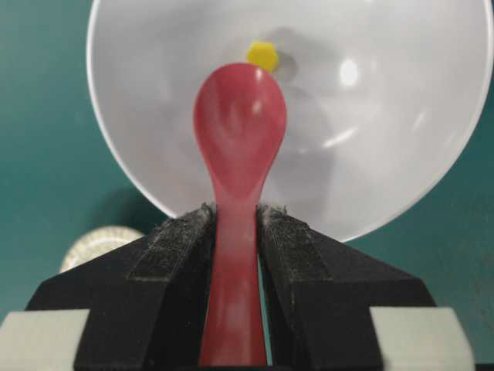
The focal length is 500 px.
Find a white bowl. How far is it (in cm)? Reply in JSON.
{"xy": [401, 117], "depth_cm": 20.6}
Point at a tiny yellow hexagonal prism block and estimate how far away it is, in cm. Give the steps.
Pixel: (262, 56)
Endpoints: (250, 48), (278, 62)
Size in pixels = √((278 - 250)² + (62 - 48)²) = 31 px
True size ≈ 1.4 cm
Distance = focal length · true size / size in pixels = 500 · 1.4 / 31 = 22.6 cm
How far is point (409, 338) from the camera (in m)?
0.074
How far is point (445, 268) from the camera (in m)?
0.241
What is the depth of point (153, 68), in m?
0.214
